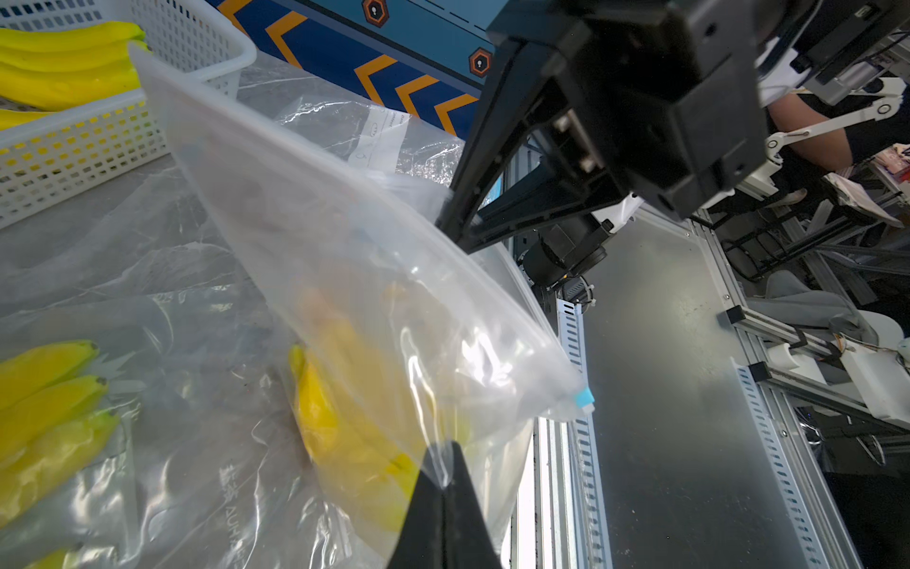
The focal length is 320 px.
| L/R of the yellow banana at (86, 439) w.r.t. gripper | Left. |
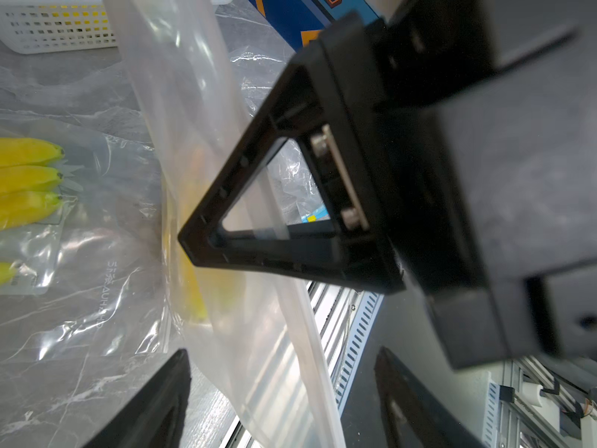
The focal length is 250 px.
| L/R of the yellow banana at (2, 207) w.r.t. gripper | Left. |
